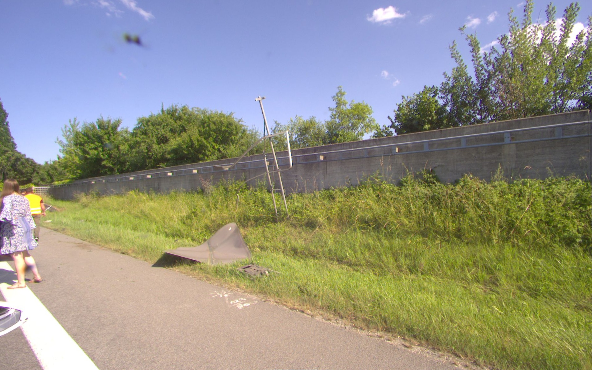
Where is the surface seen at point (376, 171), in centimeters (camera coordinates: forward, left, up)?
(872, -232, 52)

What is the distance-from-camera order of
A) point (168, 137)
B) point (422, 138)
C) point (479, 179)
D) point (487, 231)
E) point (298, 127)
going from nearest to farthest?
point (487, 231) < point (479, 179) < point (422, 138) < point (298, 127) < point (168, 137)

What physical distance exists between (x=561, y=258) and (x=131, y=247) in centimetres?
911

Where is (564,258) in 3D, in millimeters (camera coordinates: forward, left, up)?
(4869, -4315, -1050)

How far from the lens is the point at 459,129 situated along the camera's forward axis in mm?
8992

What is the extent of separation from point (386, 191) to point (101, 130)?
25862 millimetres

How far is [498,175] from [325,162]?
15.6 feet

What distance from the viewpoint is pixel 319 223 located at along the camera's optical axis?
26.7 ft

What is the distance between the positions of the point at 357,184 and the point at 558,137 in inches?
183

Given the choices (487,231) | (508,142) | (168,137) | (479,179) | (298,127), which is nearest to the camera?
(487,231)

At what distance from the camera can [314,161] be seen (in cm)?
1013

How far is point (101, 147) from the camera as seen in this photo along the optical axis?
79.4 feet

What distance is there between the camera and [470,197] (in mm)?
6332

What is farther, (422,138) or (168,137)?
(168,137)

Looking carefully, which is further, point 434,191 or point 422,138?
point 422,138

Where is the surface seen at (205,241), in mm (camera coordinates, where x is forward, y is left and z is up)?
(9030, 2698, -1462)

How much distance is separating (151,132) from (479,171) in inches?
729

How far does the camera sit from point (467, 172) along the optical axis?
23.7ft

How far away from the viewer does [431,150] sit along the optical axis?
7.76 m

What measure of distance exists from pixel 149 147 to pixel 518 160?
64.8ft

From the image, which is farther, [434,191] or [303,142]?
[303,142]

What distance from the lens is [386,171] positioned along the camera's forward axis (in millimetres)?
8507

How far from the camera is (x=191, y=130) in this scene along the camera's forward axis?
1740 cm
